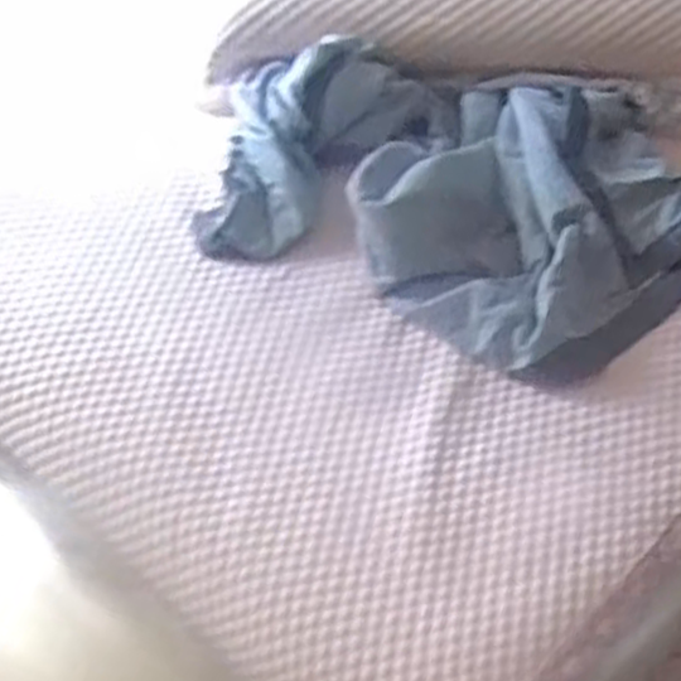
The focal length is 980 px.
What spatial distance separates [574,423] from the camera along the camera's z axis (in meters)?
1.009

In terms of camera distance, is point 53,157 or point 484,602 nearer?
point 484,602

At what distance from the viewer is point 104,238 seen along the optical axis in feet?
4.073

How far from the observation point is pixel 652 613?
2.948 ft

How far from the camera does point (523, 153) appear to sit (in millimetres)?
1193

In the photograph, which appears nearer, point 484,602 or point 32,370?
point 484,602

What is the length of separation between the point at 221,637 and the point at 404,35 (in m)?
0.749

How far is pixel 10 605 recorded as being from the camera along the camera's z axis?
1.474 meters

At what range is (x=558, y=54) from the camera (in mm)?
1247

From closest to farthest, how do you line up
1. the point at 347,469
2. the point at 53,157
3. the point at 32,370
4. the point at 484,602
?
the point at 484,602
the point at 347,469
the point at 32,370
the point at 53,157

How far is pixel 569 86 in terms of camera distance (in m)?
1.233

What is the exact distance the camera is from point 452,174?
115.7 cm

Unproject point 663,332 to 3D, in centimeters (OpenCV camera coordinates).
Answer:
(36.6, -1.0, 107.8)

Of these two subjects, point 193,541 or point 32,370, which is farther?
point 32,370

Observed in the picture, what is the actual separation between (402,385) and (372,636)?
0.953 feet

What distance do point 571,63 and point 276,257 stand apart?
0.444m

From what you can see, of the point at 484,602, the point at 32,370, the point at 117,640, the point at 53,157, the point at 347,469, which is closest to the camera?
the point at 484,602

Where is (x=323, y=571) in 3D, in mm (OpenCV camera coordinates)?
(-16, 223, 933)

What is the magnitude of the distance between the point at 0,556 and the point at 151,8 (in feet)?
2.829

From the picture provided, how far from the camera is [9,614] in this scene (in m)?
1.469

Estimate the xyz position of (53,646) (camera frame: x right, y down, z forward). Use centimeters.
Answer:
(-39.0, 42.2, 137.3)

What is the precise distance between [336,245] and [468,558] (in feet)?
1.820

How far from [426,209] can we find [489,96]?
9.10 inches
